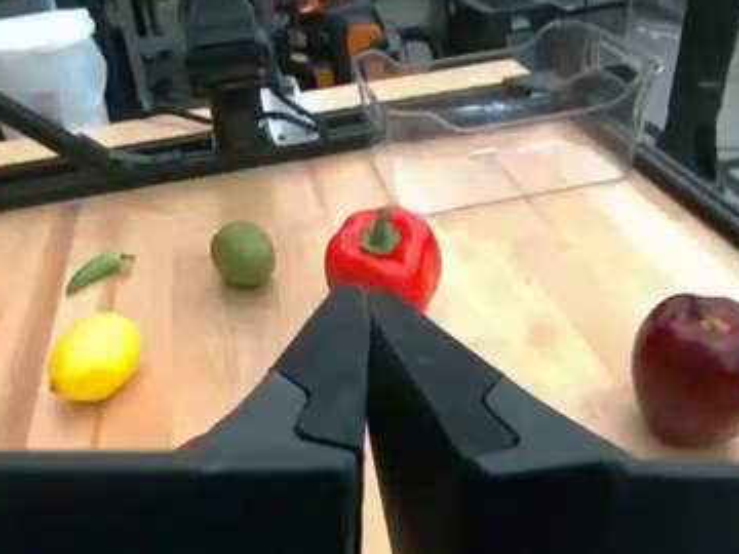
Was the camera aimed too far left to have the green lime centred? no
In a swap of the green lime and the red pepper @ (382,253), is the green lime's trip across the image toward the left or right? right
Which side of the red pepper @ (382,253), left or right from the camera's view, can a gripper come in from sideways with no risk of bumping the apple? left
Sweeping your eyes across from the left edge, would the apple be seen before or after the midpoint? after
